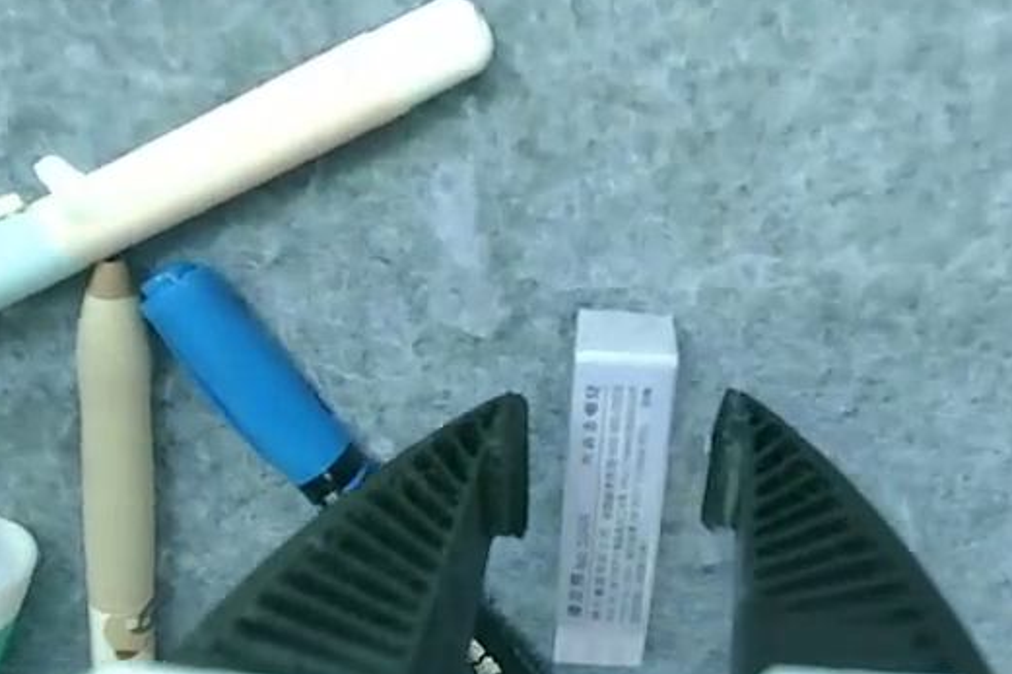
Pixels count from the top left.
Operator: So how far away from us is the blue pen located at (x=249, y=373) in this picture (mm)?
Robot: Looks like 140 millimeters.
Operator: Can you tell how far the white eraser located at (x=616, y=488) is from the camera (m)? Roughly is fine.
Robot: Its depth is about 0.14 meters.
